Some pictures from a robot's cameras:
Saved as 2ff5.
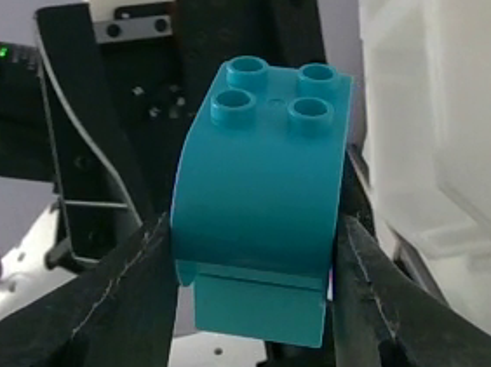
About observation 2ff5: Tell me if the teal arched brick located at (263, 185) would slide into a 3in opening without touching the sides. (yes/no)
Yes.

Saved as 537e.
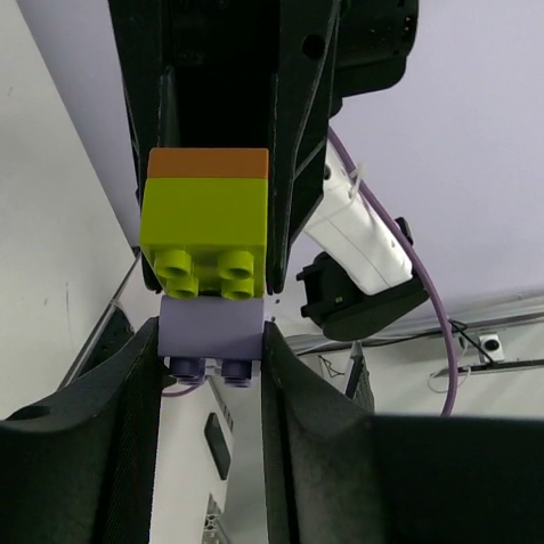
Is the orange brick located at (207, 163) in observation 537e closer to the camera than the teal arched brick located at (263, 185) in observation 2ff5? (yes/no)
Yes.

